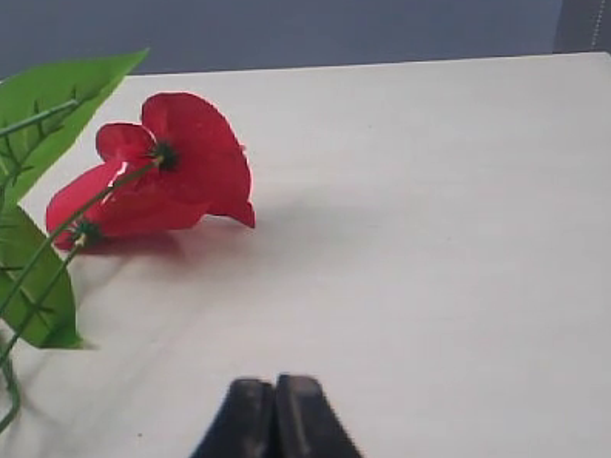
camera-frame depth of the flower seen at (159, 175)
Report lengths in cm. The camera is 41.3 centimetres from the flower seen at (159, 175).
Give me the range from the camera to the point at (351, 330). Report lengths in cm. Around 38.8 centimetres.
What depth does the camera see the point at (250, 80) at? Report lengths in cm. The depth is 64.1 centimetres.
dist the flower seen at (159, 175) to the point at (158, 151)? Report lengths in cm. My estimate is 1.3 centimetres.
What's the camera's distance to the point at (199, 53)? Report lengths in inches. I'd say 39.6 inches.
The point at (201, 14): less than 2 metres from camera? Yes
